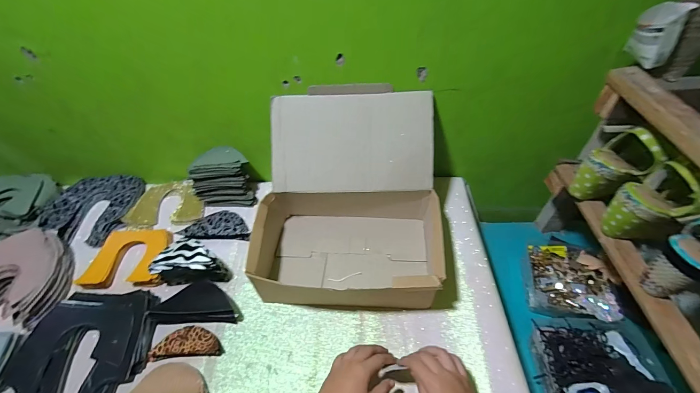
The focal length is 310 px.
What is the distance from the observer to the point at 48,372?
501 millimetres

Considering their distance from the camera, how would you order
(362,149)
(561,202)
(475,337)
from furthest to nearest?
(561,202) > (362,149) > (475,337)

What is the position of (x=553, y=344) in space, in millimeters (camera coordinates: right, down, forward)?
(380, 276, 571)

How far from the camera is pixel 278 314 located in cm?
56.2

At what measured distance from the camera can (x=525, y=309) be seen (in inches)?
25.67

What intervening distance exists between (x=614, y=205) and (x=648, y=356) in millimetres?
315

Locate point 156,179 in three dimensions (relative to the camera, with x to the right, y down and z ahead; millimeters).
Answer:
(-507, -45, 800)

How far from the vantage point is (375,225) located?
2.228ft

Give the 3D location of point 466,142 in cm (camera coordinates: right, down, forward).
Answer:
(26.1, -12.1, 68.4)

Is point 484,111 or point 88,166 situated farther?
point 88,166

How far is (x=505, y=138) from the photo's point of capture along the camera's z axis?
0.680 metres

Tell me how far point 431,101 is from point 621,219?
35.0cm

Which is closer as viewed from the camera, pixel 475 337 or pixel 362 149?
pixel 475 337

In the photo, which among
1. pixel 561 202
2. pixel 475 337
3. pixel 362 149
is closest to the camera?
pixel 475 337

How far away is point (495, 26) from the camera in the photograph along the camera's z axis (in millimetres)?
524

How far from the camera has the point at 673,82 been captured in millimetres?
489

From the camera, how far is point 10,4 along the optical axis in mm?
494

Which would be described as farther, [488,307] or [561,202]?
[561,202]

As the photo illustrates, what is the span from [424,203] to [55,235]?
0.762m

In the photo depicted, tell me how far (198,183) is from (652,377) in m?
0.939

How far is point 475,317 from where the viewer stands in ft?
1.742

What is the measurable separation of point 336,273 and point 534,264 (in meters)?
0.437

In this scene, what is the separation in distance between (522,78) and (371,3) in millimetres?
322
